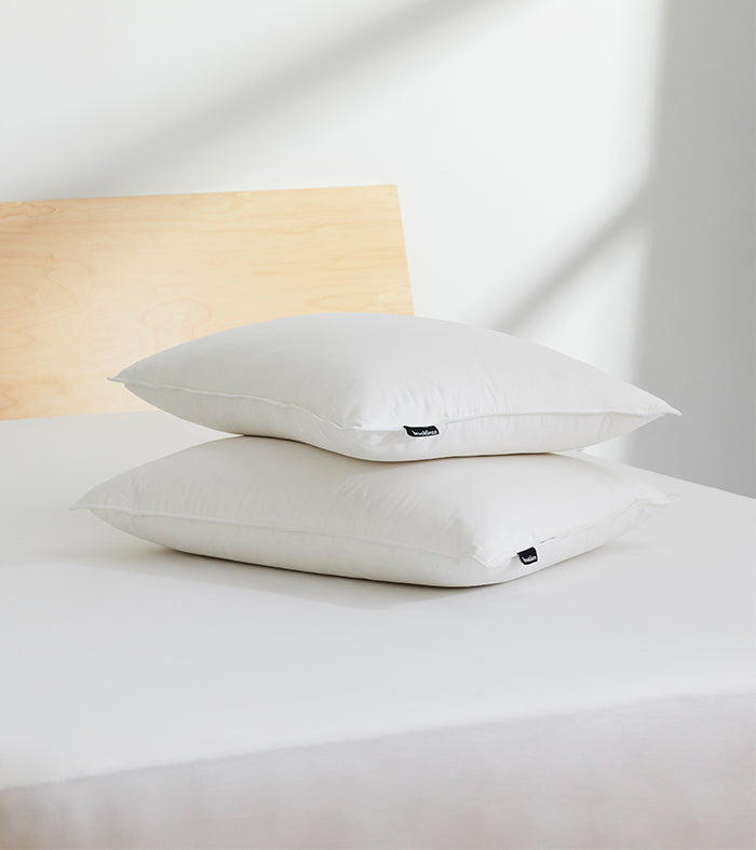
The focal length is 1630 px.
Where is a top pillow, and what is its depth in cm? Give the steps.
Location: (392, 387)
Endpoints: (111, 378), (673, 408)
Size in pixels = √((673 − 111)² + (408 − 378)²) = 563 px
Real size ≈ 70.5 cm
Distance = focal length × real size ÷ size in pixels = 1630 × 70.5 ÷ 563 = 204.1 cm
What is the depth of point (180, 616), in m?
1.796
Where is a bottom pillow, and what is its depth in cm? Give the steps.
Location: (376, 510)
Endpoints: (78, 501), (665, 501)
Size in pixels = 665 − 78 = 587 px
Real size ≈ 70.5 cm
Distance = focal length × real size ÷ size in pixels = 1630 × 70.5 ÷ 587 = 195.8 cm
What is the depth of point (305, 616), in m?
1.794
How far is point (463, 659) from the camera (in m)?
1.664
